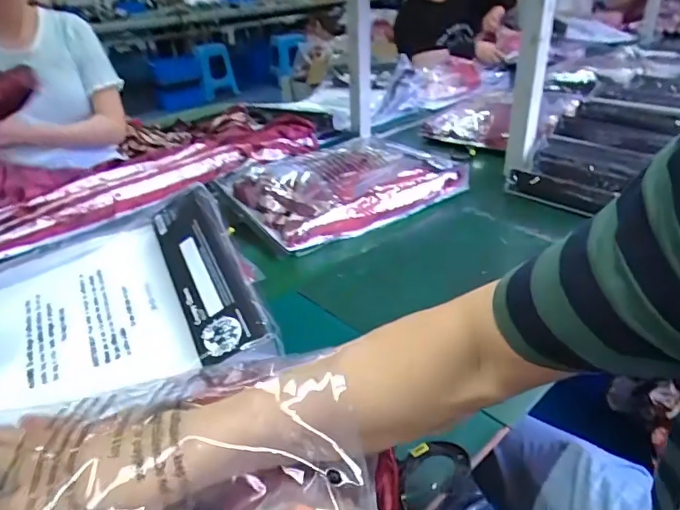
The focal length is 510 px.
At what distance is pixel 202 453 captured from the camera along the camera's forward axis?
12.79 inches

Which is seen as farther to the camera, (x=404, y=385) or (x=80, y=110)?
(x=80, y=110)

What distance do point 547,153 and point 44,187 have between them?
40.80 inches

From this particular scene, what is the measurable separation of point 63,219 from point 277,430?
0.737m

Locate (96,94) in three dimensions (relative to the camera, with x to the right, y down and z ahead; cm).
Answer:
(-60.9, -40.1, 127.6)

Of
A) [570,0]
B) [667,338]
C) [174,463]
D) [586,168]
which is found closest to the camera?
[667,338]

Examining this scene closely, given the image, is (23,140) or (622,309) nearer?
(622,309)

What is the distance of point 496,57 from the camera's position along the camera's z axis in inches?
85.99

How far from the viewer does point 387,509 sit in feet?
1.188

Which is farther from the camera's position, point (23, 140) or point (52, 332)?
point (23, 140)

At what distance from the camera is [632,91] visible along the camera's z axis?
1.000m

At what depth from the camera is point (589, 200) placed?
0.862m

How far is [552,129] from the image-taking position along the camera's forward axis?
107.5 cm

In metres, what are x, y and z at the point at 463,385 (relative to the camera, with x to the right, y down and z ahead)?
(0.087, 0.092, 0.356)

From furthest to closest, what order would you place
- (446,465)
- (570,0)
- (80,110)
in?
(570,0), (80,110), (446,465)

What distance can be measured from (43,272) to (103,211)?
10.48 inches

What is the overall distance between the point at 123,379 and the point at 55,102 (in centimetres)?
91.6

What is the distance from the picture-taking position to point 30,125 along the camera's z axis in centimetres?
119.1

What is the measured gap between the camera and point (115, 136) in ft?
4.374

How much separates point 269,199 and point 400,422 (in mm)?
609

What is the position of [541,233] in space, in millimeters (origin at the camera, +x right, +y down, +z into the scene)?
(327, -34, 823)

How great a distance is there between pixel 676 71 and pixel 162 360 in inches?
78.79

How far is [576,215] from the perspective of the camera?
864 millimetres
